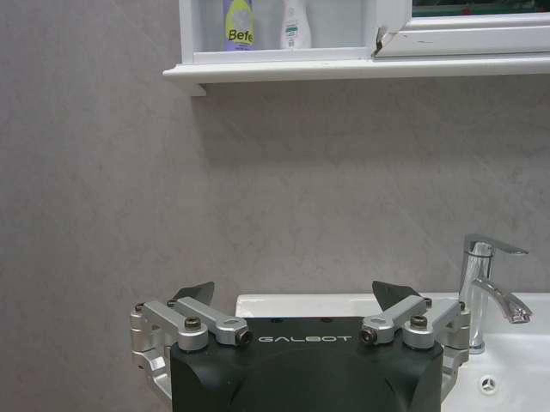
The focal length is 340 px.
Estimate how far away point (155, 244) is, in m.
0.63
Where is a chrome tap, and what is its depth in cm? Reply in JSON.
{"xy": [479, 246], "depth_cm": 50.5}
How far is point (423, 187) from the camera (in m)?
0.59
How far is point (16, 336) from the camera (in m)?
0.67
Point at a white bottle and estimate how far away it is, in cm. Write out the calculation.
Location: (296, 32)
Edge pixels: (283, 24), (308, 24)
Size in pixels = 308 − 283 = 25 px
Physical size ≈ 3.9 cm
Distance = focal length × physical size ÷ size in pixels = 340 × 3.9 ÷ 25 = 53.0 cm
